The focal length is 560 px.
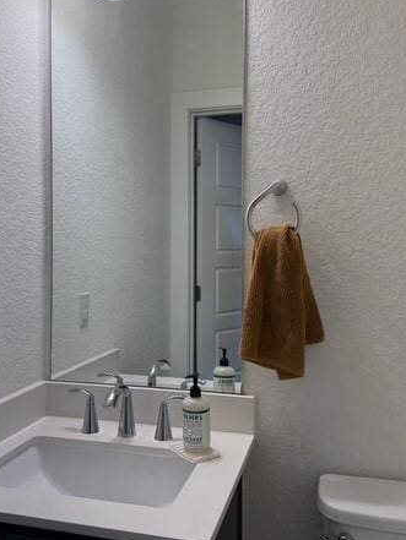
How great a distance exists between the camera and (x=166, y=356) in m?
1.61

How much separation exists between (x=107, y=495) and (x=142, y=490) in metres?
0.09

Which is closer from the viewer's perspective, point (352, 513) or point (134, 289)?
point (352, 513)

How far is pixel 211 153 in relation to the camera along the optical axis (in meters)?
1.55

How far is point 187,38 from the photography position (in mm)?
1565

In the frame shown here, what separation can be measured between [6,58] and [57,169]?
34 centimetres

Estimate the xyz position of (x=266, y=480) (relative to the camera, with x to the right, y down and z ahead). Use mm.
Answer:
(173, 573, 1553)

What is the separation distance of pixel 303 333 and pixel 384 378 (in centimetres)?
26

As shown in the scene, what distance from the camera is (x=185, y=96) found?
157 cm

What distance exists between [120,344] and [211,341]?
0.28 metres

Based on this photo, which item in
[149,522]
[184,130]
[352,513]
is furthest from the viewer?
[184,130]

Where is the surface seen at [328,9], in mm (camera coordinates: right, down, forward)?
(328, -685, 1456)

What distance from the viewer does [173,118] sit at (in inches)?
62.6

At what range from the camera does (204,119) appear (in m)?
1.56

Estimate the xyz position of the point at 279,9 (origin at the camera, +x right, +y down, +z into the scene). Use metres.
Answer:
(0.20, -0.70, 1.49)

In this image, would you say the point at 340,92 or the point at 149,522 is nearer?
the point at 149,522

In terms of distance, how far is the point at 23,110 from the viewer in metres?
1.54

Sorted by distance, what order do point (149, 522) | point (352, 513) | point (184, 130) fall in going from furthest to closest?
point (184, 130) > point (352, 513) > point (149, 522)

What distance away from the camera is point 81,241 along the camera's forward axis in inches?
65.9

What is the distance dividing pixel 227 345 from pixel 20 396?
1.92 feet

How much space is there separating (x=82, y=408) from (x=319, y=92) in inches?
43.7

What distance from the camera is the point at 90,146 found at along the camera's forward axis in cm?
166
